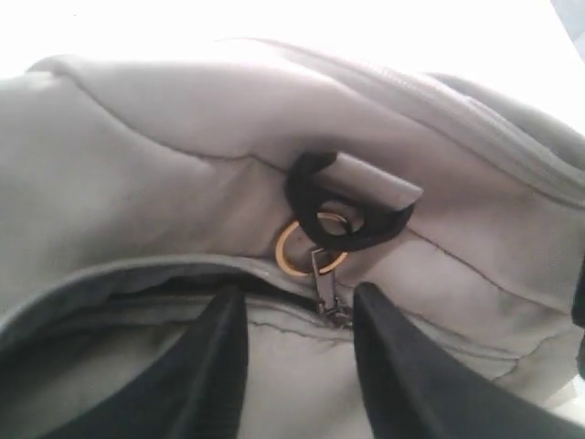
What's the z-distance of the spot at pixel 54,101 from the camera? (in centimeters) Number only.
10

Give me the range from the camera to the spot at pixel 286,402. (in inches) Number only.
7

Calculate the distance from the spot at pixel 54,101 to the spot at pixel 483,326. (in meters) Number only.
0.16

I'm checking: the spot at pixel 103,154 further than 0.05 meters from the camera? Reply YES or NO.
YES

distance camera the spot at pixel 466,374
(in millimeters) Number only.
73

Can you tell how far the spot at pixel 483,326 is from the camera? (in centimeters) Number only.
17

